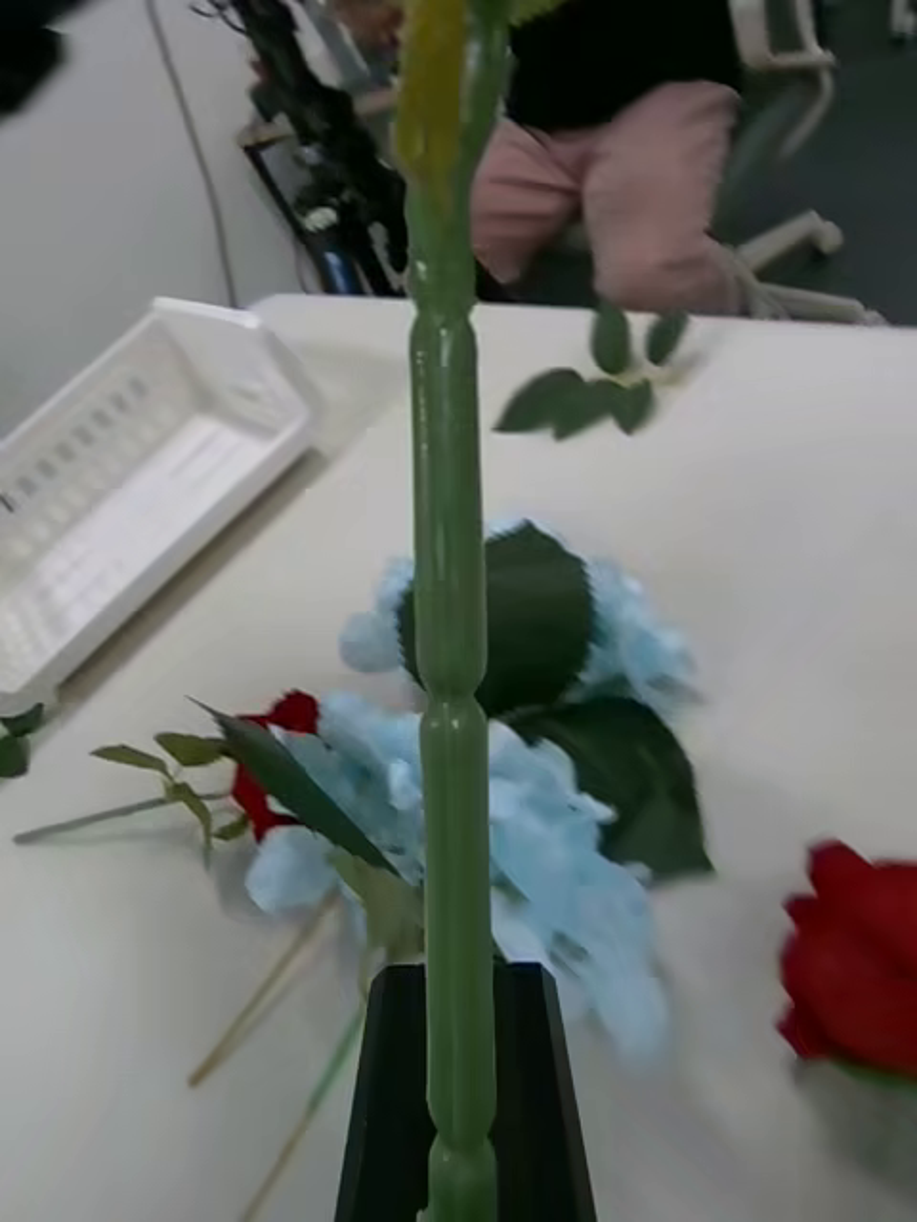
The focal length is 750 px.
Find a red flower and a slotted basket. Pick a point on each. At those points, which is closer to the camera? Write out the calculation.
Red flower: at (849, 969), depth ≈ 21.6 cm
Slotted basket: at (109, 489), depth ≈ 79.1 cm
Depths: 21.6 < 79.1
Closer to the camera: red flower
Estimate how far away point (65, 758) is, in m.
0.555
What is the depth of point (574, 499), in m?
0.478
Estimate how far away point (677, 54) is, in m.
1.178
